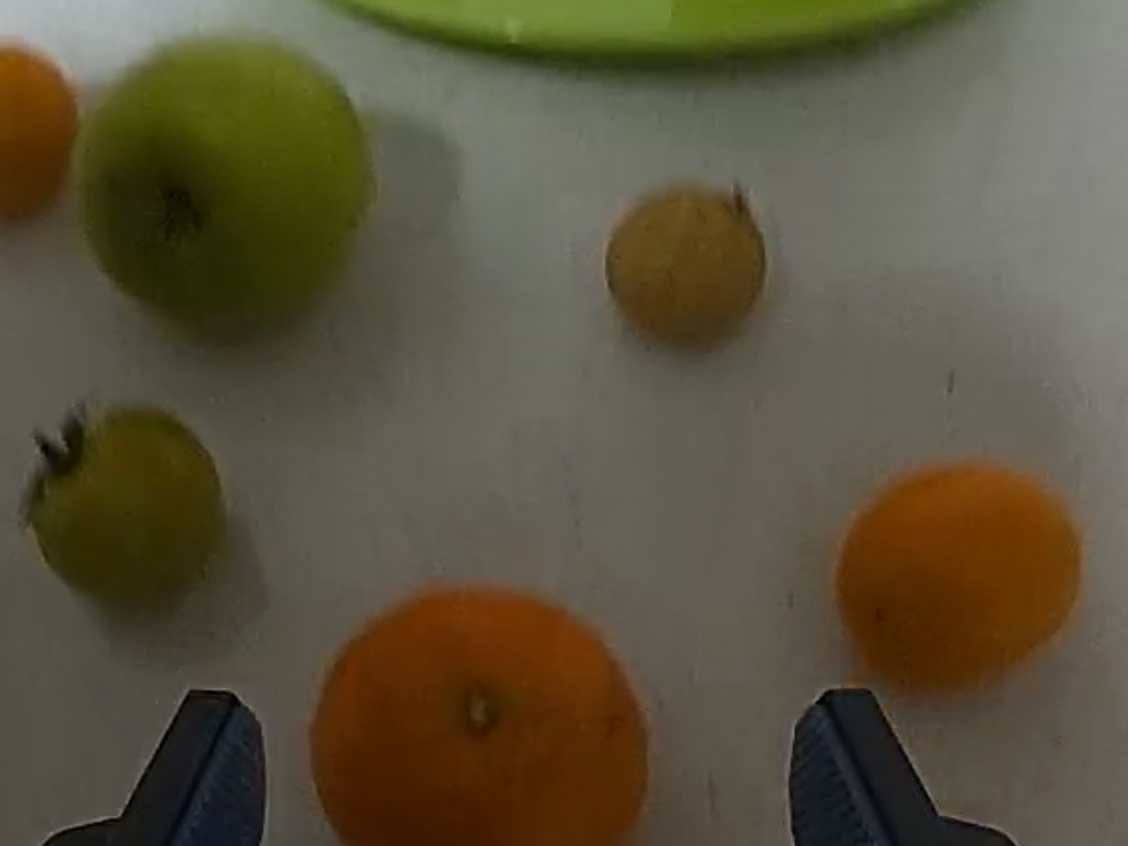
Q: With col = 1 - int(2 * x / width), which index would the dull green fruit seen at (126, 493) get, column 0 or column 1?
A: column 1
Q: Is it untrue that the small tan fruit seen at (681, 250) is not left of the dull green fruit seen at (126, 493)?
A: no
Q: Trimming the picture strip by strip from its bottom, does the small tan fruit seen at (681, 250) survive longer than the dull green fruit seen at (126, 493)?
A: yes
